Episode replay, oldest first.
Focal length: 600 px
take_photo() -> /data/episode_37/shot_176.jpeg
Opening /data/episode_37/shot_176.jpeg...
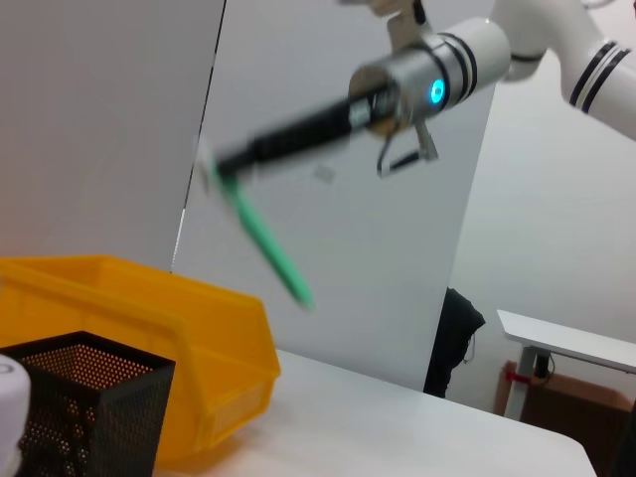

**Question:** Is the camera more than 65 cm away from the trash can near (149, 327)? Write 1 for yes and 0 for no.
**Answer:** 0

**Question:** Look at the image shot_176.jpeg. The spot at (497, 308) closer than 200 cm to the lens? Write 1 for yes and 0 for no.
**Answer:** 0

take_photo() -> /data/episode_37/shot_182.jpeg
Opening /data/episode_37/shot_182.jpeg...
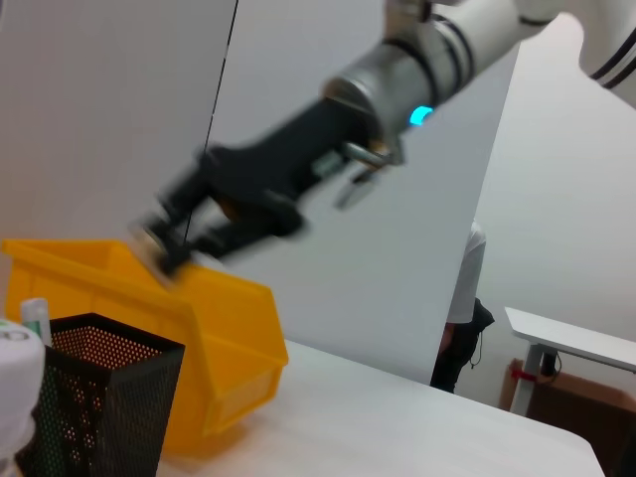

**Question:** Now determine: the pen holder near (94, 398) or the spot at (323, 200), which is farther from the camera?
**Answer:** It would be the spot at (323, 200).

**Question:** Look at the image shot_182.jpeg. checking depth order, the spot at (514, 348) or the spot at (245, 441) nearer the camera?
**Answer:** Looks like the spot at (245, 441).

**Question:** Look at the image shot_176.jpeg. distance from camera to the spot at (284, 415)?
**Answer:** 63.3 cm, roughly.

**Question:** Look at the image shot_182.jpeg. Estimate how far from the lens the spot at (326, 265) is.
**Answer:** The depth is 88.1 cm.

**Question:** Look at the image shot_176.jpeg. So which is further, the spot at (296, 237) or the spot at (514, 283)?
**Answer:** I'd go with the spot at (514, 283).

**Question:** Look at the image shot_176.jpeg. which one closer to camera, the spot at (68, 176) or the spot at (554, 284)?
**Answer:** Should be the spot at (68, 176).

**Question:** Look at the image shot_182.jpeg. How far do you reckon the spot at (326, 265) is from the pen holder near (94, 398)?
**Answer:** Looks like 59.1 cm.

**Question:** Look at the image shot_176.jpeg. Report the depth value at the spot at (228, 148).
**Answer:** About 90.6 cm from the camera.

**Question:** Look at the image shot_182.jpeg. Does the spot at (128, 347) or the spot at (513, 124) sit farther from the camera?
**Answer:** The spot at (513, 124) is the more distant one.

